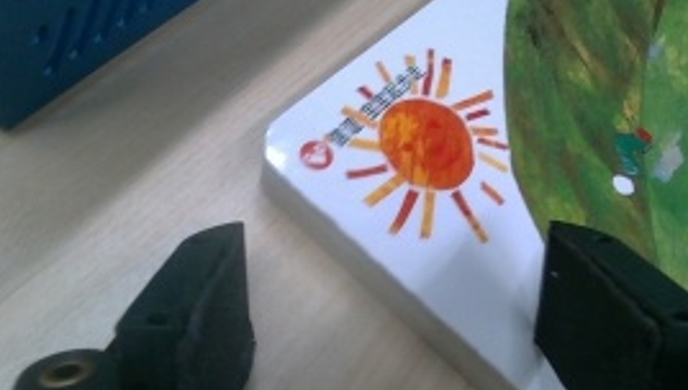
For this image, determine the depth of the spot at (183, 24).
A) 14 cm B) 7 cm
A
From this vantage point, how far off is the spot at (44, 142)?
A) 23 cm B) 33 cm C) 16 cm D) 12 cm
D
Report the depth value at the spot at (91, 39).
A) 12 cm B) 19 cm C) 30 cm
A
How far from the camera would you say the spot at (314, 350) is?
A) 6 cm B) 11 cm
B
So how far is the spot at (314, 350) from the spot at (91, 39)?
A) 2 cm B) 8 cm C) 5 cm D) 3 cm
B
